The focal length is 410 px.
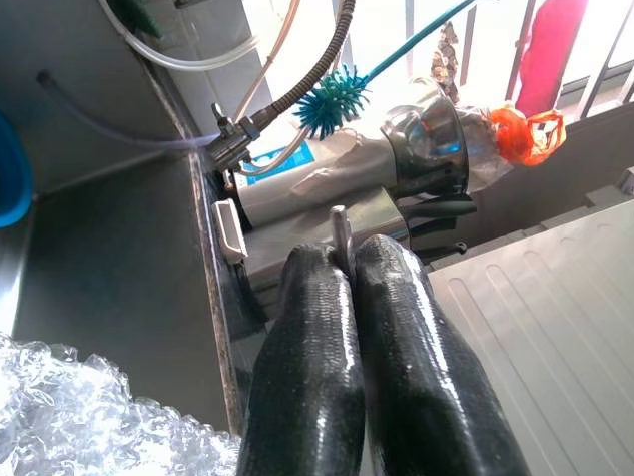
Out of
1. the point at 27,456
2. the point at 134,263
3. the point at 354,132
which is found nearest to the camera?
the point at 27,456

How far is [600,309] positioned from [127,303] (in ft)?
2.40

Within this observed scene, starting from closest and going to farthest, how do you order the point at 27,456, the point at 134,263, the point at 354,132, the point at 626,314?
the point at 27,456 < the point at 134,263 < the point at 354,132 < the point at 626,314

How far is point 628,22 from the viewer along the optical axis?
711 mm

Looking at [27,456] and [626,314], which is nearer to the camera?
[27,456]

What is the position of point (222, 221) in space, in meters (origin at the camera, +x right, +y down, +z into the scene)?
(-0.116, -0.020, 0.492)

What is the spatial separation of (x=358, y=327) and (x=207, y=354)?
32.2 centimetres

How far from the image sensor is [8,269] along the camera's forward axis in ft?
1.41

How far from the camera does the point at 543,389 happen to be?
618 mm

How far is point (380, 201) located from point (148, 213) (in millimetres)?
300

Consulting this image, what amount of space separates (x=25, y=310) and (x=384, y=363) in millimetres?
478

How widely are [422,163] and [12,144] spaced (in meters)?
0.50

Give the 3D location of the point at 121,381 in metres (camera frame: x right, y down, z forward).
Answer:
(-0.068, 0.050, 0.137)

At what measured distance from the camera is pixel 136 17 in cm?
40.5

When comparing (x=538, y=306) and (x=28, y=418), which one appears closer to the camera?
(x=28, y=418)

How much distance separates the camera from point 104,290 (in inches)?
16.34

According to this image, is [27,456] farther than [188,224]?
No

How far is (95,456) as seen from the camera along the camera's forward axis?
11.7cm

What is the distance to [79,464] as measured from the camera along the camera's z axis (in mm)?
111

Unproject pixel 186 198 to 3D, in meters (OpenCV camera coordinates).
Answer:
(-0.155, -0.047, 0.473)

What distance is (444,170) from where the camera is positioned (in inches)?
21.80

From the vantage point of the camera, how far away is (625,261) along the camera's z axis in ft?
2.35

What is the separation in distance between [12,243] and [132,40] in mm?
262
